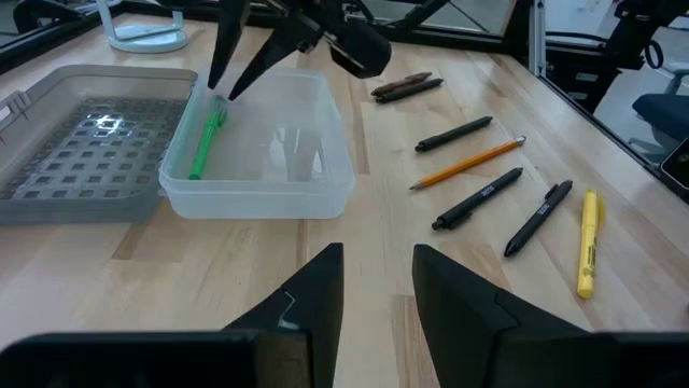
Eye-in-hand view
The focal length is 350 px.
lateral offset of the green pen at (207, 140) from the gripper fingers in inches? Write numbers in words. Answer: Left six inches
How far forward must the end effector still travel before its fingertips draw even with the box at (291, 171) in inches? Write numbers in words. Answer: Eight inches
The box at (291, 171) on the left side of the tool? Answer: Yep
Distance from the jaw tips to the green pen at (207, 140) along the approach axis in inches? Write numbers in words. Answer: Nine inches
